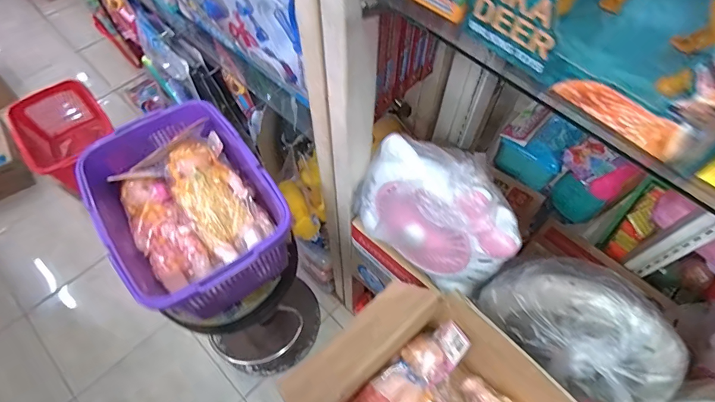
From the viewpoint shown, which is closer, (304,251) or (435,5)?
(435,5)

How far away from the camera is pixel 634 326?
48.7 cm

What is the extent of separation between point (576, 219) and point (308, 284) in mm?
869

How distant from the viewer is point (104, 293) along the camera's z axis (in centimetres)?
151.0

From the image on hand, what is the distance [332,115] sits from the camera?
60.5cm

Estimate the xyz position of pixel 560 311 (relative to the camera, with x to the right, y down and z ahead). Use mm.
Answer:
(260, 142, 524)

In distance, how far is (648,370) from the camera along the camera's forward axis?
51.0 centimetres

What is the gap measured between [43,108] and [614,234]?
2.04 m

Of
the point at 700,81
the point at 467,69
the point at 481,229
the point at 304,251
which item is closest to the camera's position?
the point at 700,81

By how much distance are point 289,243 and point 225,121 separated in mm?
293

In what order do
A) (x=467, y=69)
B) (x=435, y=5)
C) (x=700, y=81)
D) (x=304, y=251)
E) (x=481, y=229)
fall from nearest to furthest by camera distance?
1. (x=700, y=81)
2. (x=435, y=5)
3. (x=481, y=229)
4. (x=467, y=69)
5. (x=304, y=251)

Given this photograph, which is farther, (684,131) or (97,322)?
(97,322)

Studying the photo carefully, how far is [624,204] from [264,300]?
0.91 metres

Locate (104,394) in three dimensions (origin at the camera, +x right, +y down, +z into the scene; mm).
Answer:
(-834, 638, 1349)

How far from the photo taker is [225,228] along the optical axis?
79.1cm

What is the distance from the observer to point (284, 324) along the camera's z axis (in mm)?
1417

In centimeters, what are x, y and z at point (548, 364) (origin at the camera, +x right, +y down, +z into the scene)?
(27.9, 23.9, 59.9)

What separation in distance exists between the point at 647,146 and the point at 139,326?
1.55 metres

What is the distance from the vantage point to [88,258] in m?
1.58

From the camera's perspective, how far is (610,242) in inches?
36.96

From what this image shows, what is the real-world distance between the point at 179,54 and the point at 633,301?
3.673 ft

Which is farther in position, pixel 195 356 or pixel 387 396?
pixel 195 356

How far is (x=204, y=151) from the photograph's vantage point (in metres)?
0.88
